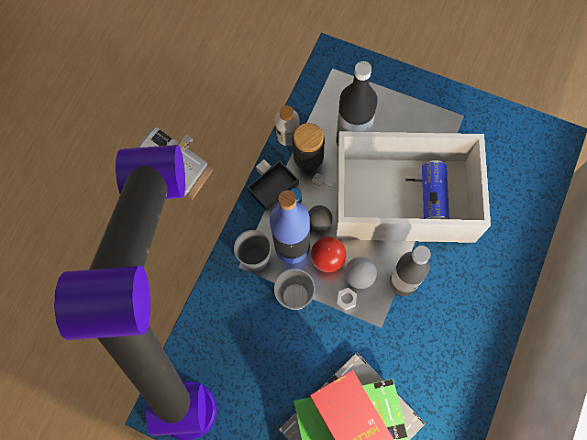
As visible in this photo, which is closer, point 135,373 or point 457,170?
point 135,373

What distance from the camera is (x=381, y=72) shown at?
1.458 meters

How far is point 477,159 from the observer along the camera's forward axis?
1.275 meters

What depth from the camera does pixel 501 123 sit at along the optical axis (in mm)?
1407

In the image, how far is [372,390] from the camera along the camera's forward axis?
1170mm

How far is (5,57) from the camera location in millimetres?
2290

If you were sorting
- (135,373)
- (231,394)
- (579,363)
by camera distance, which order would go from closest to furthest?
(135,373), (579,363), (231,394)

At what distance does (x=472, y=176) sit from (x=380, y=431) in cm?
56.8

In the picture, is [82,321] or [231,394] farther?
[231,394]

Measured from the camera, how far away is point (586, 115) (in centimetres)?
214.9

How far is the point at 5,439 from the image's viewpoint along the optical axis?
1.861 meters

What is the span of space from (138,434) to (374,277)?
3.366 ft

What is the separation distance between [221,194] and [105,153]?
0.444m

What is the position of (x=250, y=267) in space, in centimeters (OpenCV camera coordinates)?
(-8.7, 9.7, 124.9)

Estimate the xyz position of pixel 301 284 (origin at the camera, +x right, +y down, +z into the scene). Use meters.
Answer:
(0.016, 0.137, 1.292)

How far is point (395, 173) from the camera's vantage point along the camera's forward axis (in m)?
1.372

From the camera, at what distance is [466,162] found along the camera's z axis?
53.86 inches

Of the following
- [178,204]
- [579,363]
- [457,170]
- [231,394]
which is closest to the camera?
[579,363]

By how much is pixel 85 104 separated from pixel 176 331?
1.253m

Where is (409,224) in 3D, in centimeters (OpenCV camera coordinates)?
(23.0, 0.8, 121.3)

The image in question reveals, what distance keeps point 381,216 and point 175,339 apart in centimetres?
51.2

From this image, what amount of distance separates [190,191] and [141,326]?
523 millimetres

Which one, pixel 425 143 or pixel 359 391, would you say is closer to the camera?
pixel 359 391
